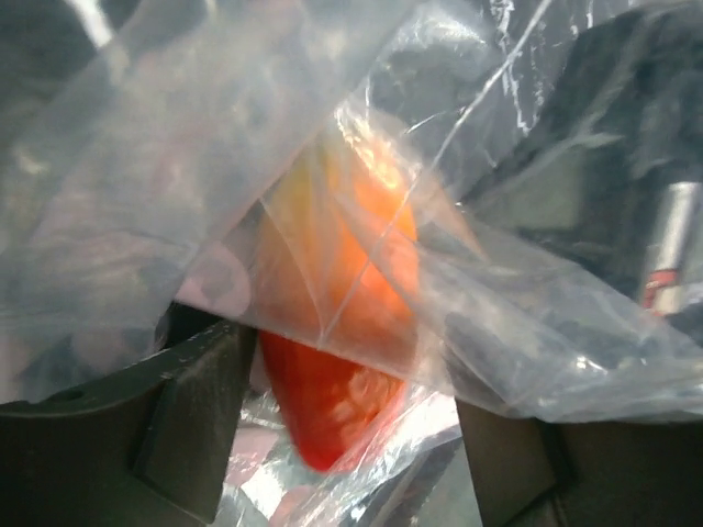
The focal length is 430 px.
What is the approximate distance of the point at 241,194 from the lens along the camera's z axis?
14.2cm

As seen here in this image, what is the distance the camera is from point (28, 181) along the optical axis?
104 millimetres

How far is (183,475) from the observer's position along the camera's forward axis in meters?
0.091

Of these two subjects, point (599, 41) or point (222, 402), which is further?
point (599, 41)

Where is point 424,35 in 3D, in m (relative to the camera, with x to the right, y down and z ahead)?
(0.034, -0.110, 0.201)

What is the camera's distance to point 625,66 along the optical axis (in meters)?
0.136

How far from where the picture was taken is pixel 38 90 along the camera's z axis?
0.338 ft

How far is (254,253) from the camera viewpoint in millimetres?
145

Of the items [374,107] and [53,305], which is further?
[374,107]

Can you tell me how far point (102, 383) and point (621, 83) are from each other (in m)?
0.168

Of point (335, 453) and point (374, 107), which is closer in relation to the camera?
point (335, 453)

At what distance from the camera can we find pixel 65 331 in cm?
11.5

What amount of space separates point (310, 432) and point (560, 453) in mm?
85

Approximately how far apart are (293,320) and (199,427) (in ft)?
0.158

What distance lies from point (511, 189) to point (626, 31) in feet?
0.197

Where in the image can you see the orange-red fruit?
[342, 298]

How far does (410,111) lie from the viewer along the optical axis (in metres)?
0.203

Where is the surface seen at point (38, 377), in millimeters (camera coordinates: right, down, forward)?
(-83, 29, 112)
